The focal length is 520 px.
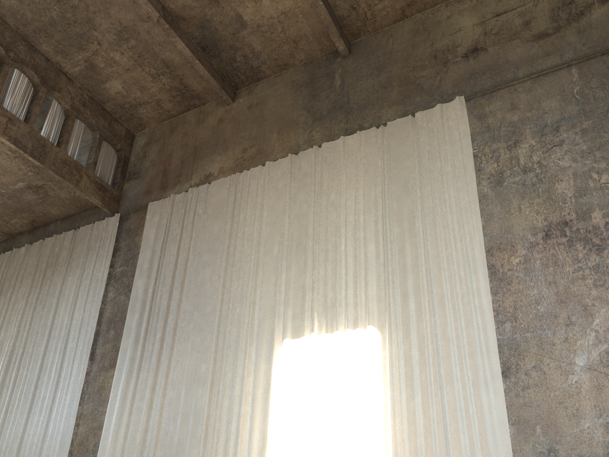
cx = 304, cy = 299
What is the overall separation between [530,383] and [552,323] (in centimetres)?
92

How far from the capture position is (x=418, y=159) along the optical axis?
30.9 ft

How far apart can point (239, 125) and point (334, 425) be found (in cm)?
794

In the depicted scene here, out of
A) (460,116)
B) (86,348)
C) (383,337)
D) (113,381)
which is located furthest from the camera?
(86,348)

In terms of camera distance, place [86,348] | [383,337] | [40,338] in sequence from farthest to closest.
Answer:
1. [40,338]
2. [86,348]
3. [383,337]

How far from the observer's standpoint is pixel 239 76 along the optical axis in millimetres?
12884

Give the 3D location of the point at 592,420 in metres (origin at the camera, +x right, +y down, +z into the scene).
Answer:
(3.68, 1.55, 6.67)

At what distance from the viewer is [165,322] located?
10.9m

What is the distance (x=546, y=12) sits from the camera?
960cm

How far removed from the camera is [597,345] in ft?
22.9

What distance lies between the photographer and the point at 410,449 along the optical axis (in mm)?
7474

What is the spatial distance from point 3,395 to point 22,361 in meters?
0.94

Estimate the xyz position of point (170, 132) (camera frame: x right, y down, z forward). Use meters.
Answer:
(-3.60, -4.48, 14.03)

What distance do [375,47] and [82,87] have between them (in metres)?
7.48

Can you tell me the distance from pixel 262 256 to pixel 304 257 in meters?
1.02

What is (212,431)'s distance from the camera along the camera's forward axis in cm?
920

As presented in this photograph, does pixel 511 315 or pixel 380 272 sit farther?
pixel 380 272

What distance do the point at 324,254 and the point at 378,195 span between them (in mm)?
1466

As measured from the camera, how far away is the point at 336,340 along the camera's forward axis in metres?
8.74

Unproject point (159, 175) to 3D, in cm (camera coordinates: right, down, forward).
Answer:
(-375, -320, 1349)

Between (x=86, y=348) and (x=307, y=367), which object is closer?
(x=307, y=367)

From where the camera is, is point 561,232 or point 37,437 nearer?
point 561,232

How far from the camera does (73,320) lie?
493 inches
